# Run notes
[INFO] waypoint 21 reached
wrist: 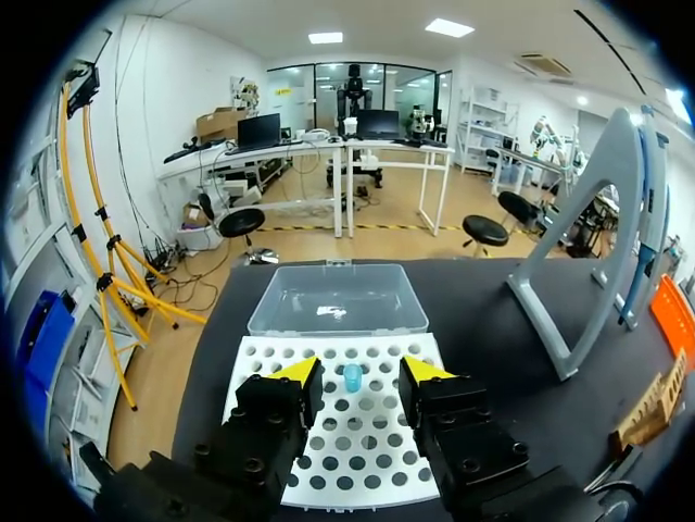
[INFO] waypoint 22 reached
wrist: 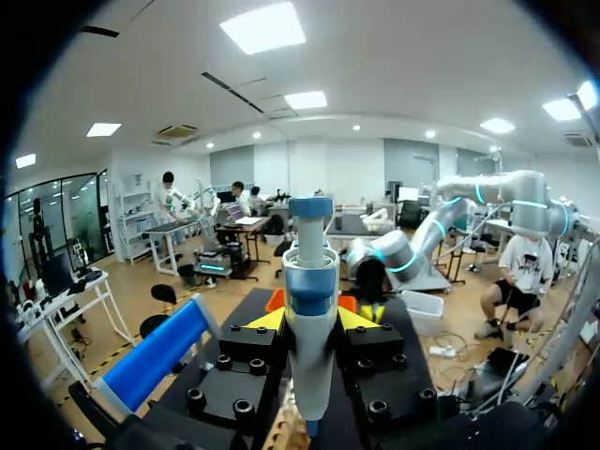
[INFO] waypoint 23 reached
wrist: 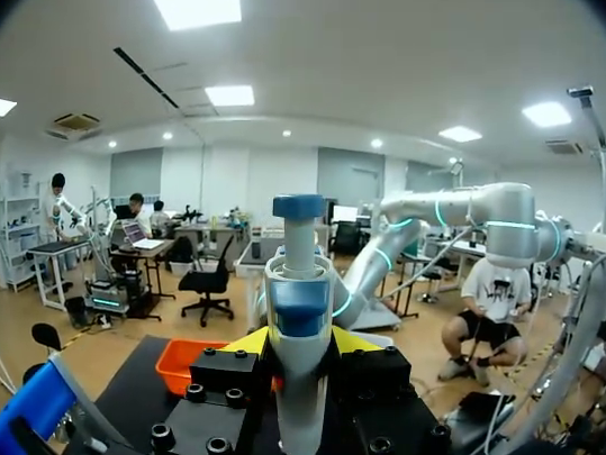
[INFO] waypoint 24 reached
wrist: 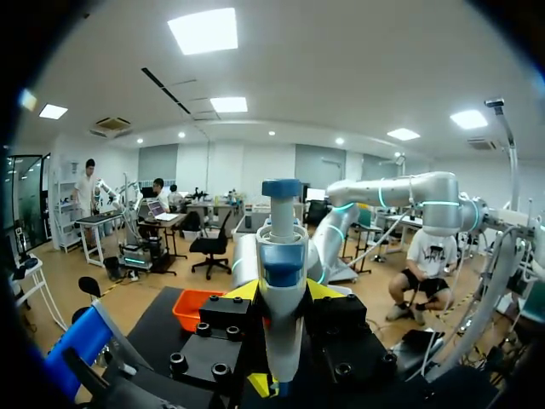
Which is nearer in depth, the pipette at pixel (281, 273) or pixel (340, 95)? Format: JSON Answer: {"estimate": "pipette at pixel (281, 273)"}
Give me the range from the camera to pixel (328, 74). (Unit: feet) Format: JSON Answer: {"estimate_ft": 5.5}
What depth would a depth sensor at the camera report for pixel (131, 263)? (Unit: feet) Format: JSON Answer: {"estimate_ft": 6.1}
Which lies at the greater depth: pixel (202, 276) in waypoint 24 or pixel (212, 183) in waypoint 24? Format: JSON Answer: {"estimate": "pixel (212, 183) in waypoint 24"}
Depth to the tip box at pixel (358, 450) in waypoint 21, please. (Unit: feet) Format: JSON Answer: {"estimate_ft": 0.3}
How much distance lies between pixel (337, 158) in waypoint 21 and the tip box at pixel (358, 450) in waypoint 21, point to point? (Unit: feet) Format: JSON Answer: {"estimate_ft": 5.1}
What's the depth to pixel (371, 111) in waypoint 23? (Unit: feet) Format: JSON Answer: {"estimate_ft": 10.6}
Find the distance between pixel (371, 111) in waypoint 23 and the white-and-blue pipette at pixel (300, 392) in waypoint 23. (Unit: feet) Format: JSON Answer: {"estimate_ft": 12.4}
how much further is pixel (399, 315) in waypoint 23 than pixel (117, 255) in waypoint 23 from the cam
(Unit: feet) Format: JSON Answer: {"estimate_ft": 2.2}
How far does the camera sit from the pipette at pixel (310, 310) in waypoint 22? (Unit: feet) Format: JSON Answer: {"estimate_ft": 0.3}
